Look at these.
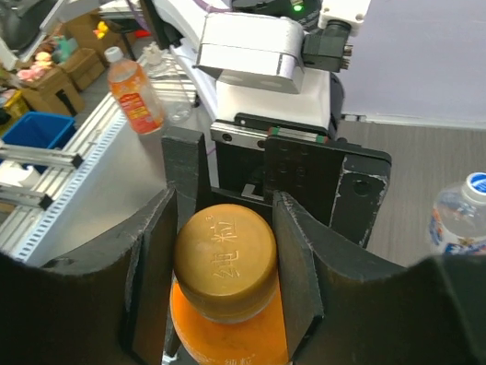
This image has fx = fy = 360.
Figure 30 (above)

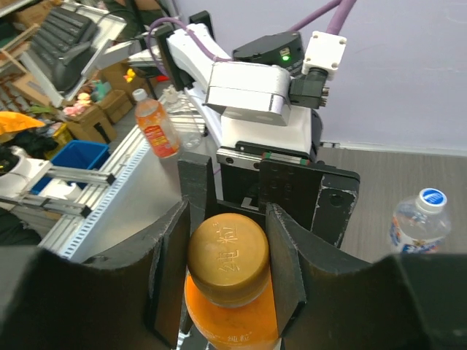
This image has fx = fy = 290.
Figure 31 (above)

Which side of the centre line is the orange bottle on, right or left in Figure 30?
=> left
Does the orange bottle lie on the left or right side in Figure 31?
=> left
